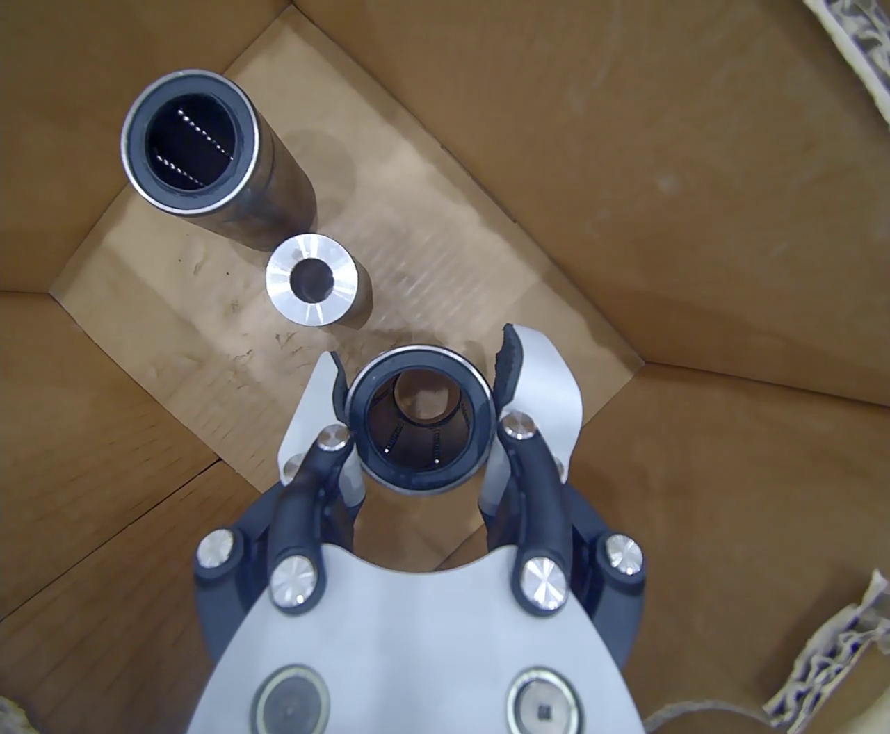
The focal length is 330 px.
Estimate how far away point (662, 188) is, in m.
0.09
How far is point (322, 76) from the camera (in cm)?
17.1
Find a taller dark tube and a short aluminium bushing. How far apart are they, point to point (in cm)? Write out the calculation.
Taller dark tube: pixel (190, 149), depth ≈ 12.7 cm
Short aluminium bushing: pixel (313, 279), depth ≈ 14.0 cm
Offset across the image ≈ 6.9 cm
Depth offset = 14.0 - 12.7 = 1.3 cm
Straight-line distance = √(offset across the image² + depth offset²) = √(6.9² + 1.3²) = 7.0 cm
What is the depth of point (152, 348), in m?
0.18
